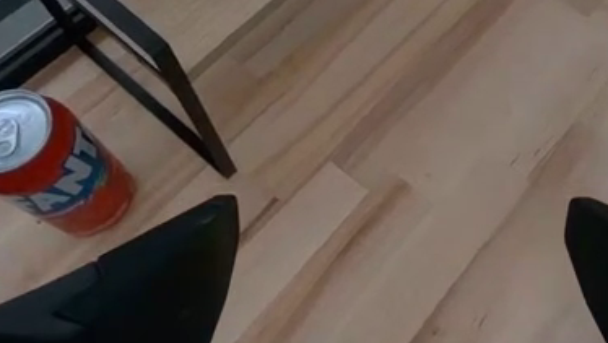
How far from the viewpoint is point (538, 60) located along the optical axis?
44.6 cm

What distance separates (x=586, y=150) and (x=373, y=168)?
6.98 inches

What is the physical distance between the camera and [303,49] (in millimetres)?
470

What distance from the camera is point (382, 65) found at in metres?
0.457

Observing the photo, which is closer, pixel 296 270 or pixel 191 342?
pixel 191 342

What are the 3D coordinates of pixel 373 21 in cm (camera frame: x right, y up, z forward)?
(6.4, 13.8, 47.5)

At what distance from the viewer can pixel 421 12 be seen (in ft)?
1.557

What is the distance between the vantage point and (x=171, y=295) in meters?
0.081

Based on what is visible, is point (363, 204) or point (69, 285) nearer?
point (69, 285)

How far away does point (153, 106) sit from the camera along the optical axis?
457mm

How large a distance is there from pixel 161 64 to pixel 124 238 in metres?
0.189

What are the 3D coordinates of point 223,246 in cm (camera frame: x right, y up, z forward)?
(-1.4, -1.3, 9.9)

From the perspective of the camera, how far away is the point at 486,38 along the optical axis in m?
0.459

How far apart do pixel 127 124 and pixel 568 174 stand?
36.5 cm

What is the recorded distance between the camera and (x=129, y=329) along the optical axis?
70 millimetres

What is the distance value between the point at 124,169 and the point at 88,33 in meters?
0.151

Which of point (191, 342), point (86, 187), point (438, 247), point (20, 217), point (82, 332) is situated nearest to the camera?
point (82, 332)

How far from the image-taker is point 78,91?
471mm

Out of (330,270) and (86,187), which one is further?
(330,270)

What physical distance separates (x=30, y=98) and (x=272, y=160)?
177mm

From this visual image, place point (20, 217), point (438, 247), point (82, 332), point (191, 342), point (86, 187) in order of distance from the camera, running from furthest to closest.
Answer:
point (20, 217) > point (438, 247) > point (86, 187) > point (191, 342) > point (82, 332)

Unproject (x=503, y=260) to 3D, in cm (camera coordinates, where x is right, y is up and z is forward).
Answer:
(15.0, -6.7, 38.7)
